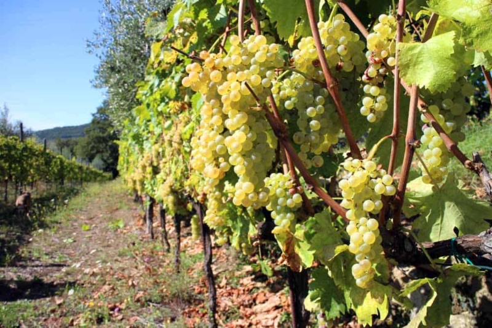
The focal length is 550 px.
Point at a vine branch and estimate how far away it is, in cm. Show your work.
Pixel: (406, 156)
Edges: (395, 228), (416, 85)
Apparent size = √((416 - 395)² + (228 - 85)²) = 145 px
Real size ≈ 18.7 cm
Depth = focal length × real size / apparent size = 550 × 18.7 / 145 = 70.9 cm
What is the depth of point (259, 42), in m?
0.78
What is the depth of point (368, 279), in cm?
76.3
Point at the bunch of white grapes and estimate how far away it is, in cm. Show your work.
Pixel: (235, 120)
Edges: (215, 219), (237, 37)
Apparent size = √((237 - 215)² + (219 - 37)²) = 183 px
Real size ≈ 26.5 cm
Depth = focal length × real size / apparent size = 550 × 26.5 / 183 = 79.6 cm
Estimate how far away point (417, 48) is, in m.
0.69
